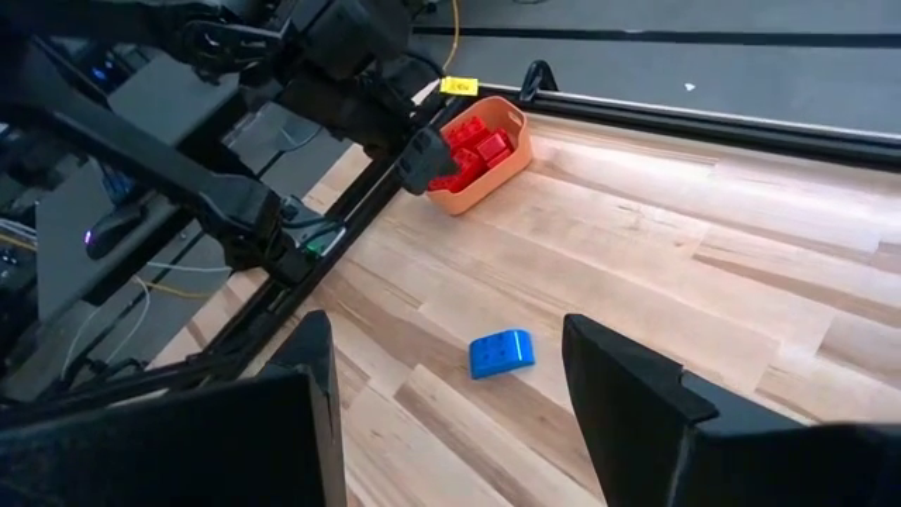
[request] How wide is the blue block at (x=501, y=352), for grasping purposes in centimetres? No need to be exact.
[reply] 4 cm.
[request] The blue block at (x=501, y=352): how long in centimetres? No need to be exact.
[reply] 6 cm.
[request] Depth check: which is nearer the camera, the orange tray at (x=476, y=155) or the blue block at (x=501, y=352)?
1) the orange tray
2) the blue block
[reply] 2
